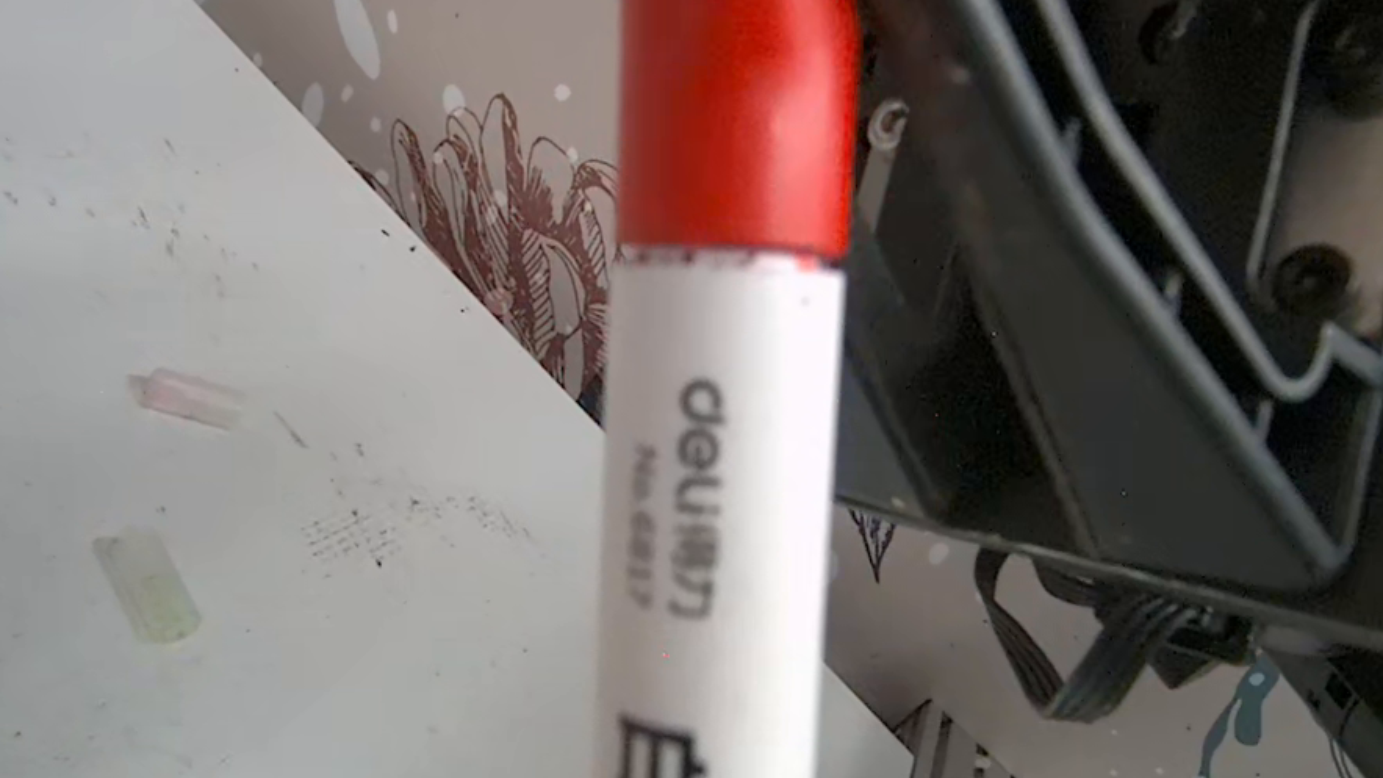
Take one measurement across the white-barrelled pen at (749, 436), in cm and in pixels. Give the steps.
Real size: about 1.4 cm
Opposite edges: (605, 431), (834, 440)
Size in pixels = sqrt((834 - 605)^2 + (440 - 431)^2) = 229 px
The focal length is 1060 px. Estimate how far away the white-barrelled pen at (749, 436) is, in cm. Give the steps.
Depth = focal length * real size / size in pixels = 1060 * 1.4 / 229 = 6.5 cm
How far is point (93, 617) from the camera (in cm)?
34.0
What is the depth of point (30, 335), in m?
0.40
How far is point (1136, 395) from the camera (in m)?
0.08
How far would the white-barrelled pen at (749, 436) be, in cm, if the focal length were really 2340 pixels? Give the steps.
Depth = focal length * real size / size in pixels = 2340 * 1.4 / 229 = 14.3 cm
